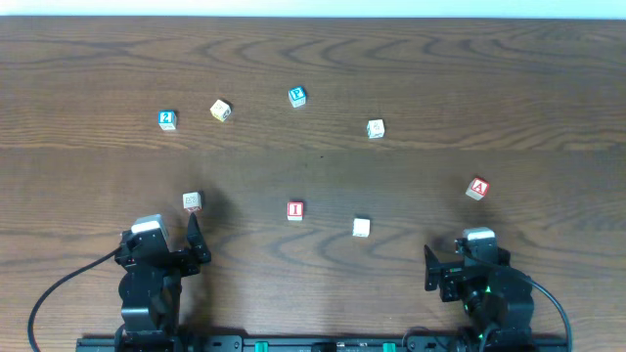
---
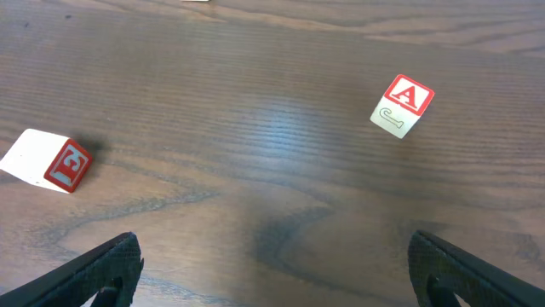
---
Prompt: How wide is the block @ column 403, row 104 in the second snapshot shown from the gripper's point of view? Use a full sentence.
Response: Measured across, the block @ column 403, row 104 in the second snapshot shown comes to 2.9 cm.

